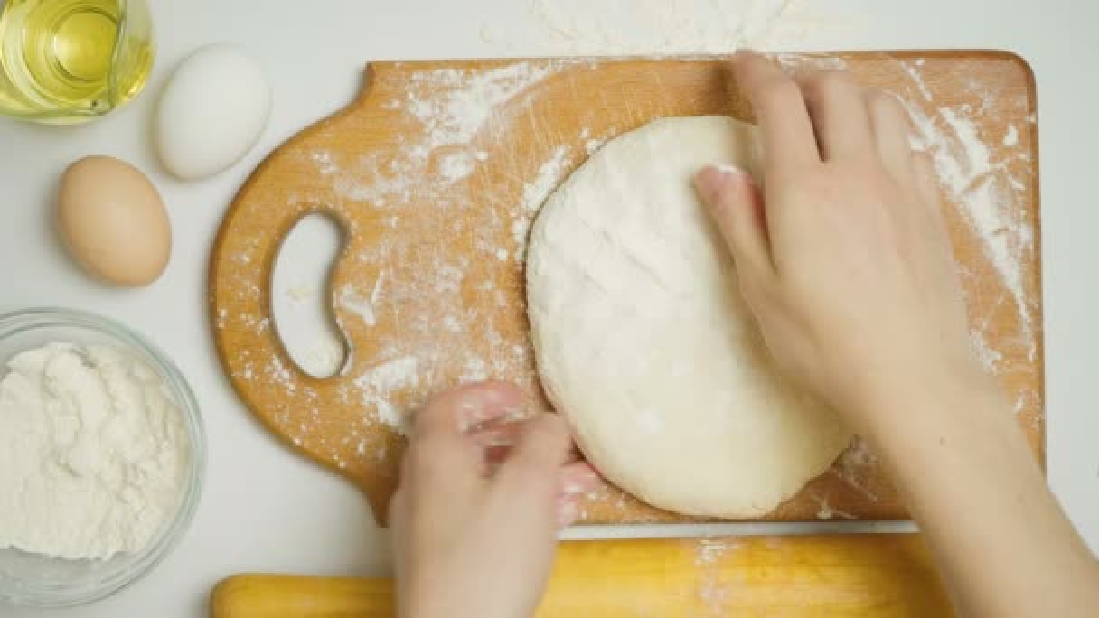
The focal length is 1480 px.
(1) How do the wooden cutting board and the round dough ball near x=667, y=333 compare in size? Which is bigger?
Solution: the wooden cutting board
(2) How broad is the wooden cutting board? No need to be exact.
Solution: 8 inches
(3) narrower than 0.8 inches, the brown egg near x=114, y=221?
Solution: no
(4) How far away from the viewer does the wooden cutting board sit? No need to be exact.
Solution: 25 inches
